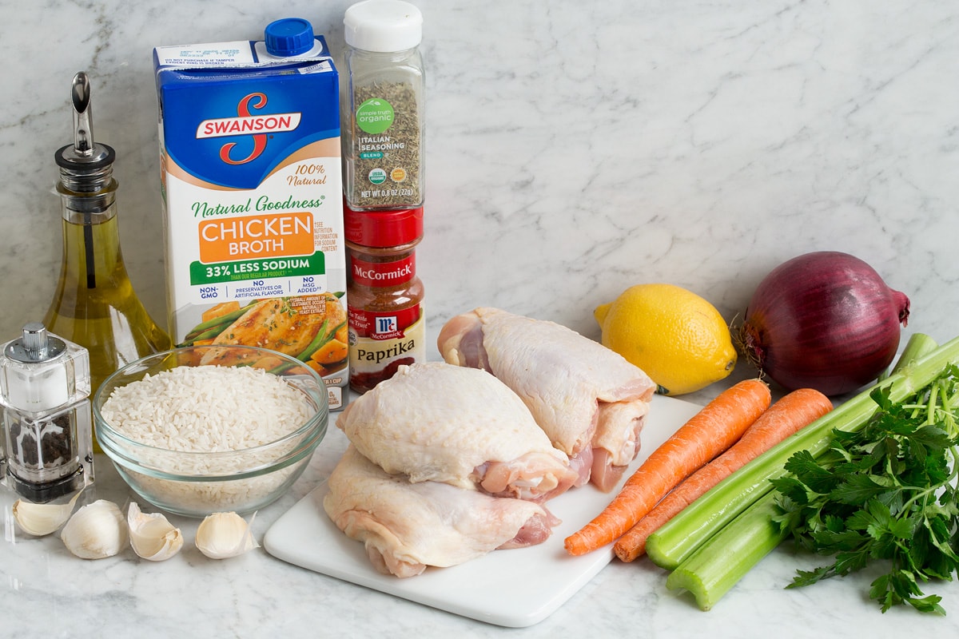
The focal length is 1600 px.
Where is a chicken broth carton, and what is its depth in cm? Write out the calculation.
Pixel: (254, 198)
Endpoints: (236, 43), (332, 408)
Size in pixels = √((332 - 236)² + (408 - 43)²) = 377 px
Real size ≈ 20.4 cm
Depth = focal length × real size / size in pixels = 1600 × 20.4 / 377 = 86.6 cm
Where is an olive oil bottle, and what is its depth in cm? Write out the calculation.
Pixel: (95, 255)
Endpoints: (75, 77), (109, 374)
Size in pixels = √((109 - 75)² + (374 - 77)²) = 299 px
Real size ≈ 16.0 cm
Depth = focal length × real size / size in pixels = 1600 × 16.0 / 299 = 85.6 cm
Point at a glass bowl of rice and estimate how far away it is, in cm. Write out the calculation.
Pixel: (212, 426)
Endpoints: (97, 432), (327, 421)
Size in pixels = √((327 - 97)² + (432 - 421)²) = 230 px
Real size ≈ 12.0 cm
Depth = focal length × real size / size in pixels = 1600 × 12.0 / 230 = 83.5 cm
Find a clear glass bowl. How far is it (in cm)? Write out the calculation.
Pixel: (214, 469)
Endpoints: (106, 455), (325, 428)
Size in pixels = √((325 - 106)² + (455 - 428)²) = 221 px
Real size ≈ 11.3 cm
Depth = focal length × real size / size in pixels = 1600 × 11.3 / 221 = 81.8 cm
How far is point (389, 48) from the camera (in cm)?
85.7
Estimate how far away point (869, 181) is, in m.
0.980
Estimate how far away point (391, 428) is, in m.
0.820
